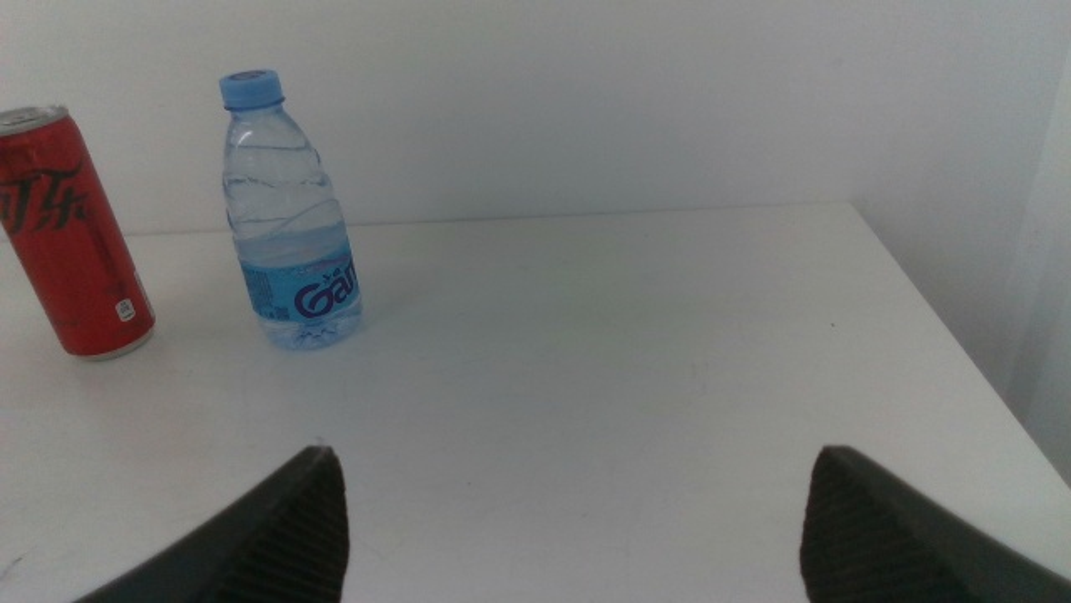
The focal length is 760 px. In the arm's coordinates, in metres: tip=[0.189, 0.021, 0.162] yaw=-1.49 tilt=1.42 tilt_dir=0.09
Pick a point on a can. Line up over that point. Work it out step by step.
Can: at (69, 235)
Going straight down, the gripper lands: below the image
Error right in the image ≈ -0.284 m
Error up in the image ≈ 0.317 m
Image right, in the arm's axes = (cos(yaw), sin(yaw)) = (cos(-1.49), sin(-1.49)) = (0.081, -0.997)
Image up, in the arm's axes = (-sin(yaw), cos(yaw)) = (0.997, 0.081)
Move = error right * image right + error up * image up = -0.284 * (0.081, -0.997) + 0.317 * (0.997, 0.081) = (0.293, 0.309) m
Target = tip + move = (0.189, 0.021) + (0.293, 0.309) = (0.482, 0.330) m
Distance to move = sqrt(0.293^2 + 0.309^2) = 0.426 m
Lined up before the move (within 0.02 m)? 0.426 >= 0.02, so no
